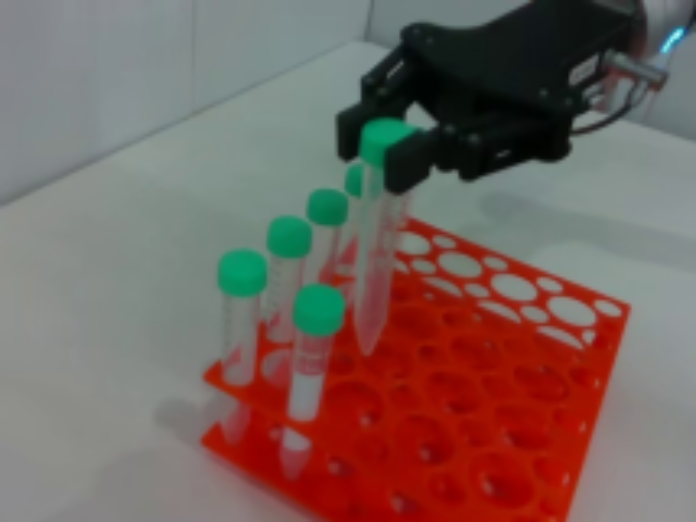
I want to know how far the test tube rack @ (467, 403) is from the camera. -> About 32.9 cm.
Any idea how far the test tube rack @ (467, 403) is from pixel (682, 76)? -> About 67.9 cm.
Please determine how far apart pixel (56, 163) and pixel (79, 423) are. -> About 25.6 cm.
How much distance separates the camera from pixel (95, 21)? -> About 50.3 cm.
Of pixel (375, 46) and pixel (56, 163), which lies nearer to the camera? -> Pixel (56, 163).
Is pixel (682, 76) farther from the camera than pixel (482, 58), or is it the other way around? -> Pixel (682, 76).
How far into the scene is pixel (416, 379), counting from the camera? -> About 32.5 cm.
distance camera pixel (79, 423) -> About 34.1 cm.
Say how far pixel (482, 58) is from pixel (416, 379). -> About 15.2 cm.
